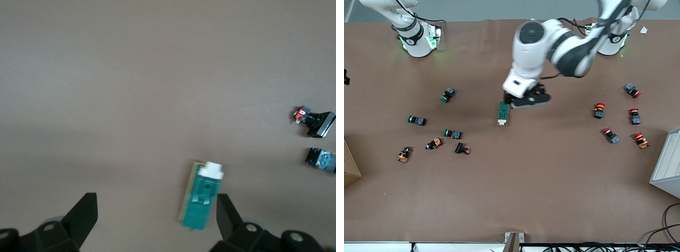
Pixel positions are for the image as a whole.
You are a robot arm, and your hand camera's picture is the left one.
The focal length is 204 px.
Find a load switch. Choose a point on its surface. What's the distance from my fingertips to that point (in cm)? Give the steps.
Where the fingertips would meet: pixel (156, 205), depth ≈ 16.4 cm
Load switch: pixel (202, 202), depth ≈ 36.6 cm
Ahead = object depth - fingertip depth = 36.6 - 16.4 = 20.2 cm
Right of the fingertips ≈ 6.9 cm
Down from the fingertips ≈ 7.3 cm
Total distance = sqrt(ahead^2 + right^2 + down^2) = sqrt(20.2^2 + 6.9^2 + 7.3^2) = 22.6 cm
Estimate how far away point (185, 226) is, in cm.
37.0
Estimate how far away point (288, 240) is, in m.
0.09
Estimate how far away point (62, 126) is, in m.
0.38
